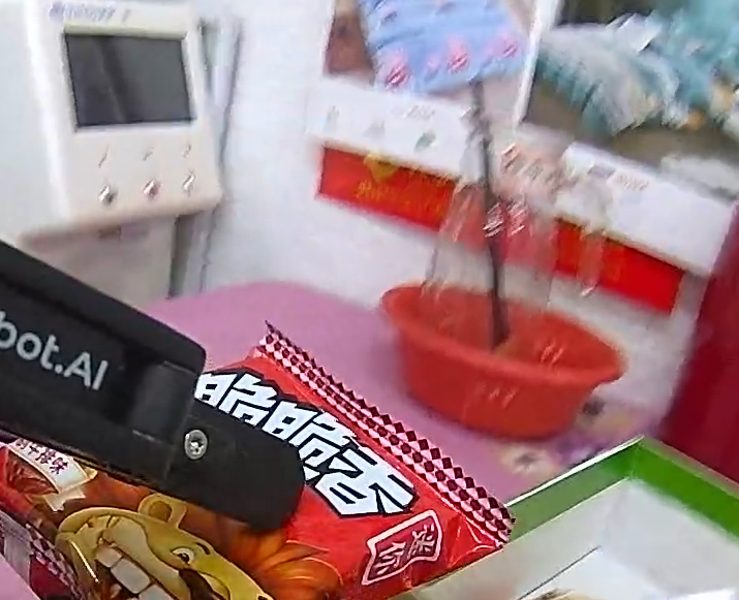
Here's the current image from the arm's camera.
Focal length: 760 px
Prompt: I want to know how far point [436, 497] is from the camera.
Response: 14.7cm

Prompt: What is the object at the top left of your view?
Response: A white device with a dark screen

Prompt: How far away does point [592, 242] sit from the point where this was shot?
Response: 60.5cm

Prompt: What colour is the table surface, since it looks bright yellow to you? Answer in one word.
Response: Pink

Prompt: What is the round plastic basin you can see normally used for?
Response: It is normally used for holding water or washing things.

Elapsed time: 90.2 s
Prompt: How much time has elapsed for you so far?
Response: 90.2 seconds

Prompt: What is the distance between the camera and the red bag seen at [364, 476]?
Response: 14.7cm

